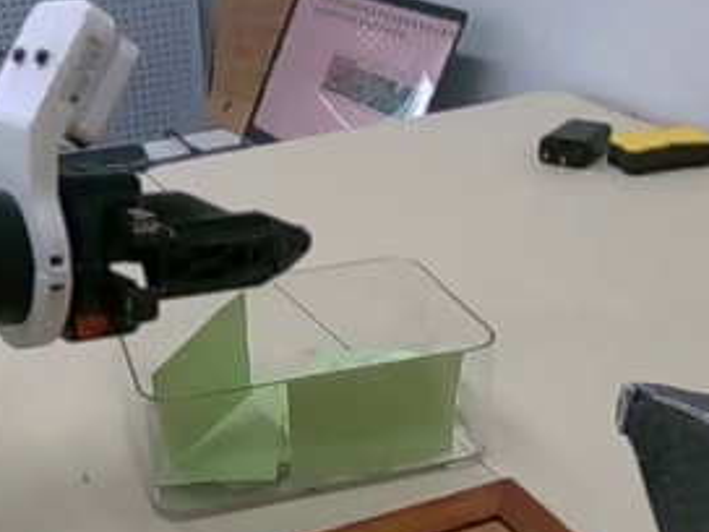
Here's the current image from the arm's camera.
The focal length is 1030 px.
> Given the spot at column 92, row 306 and the spot at column 108, row 442, return the one farther from the camera. Answer in a sentence.
The spot at column 108, row 442 sits farther back.
> Given the spot at column 202, row 405 and the spot at column 19, row 402, return the one farther from the camera. Answer in a sentence.
The spot at column 19, row 402 sits farther back.
> Given the spot at column 1, row 220 and the spot at column 162, row 423, return the one farther from the camera. Answer in a sentence.
The spot at column 162, row 423 sits farther back.
> What is the true 3D distance from the spot at column 108, row 442 to the spot at column 162, row 423? Tell me briefly.
0.070 m
> Camera-to-spot at column 217, row 473 range? Tell me briefly.
Roughly 0.415 m.
> Checking: how far is the spot at column 202, row 405 from the spot at column 1, row 220? Answer in a sentence.
I'd say 0.111 m.
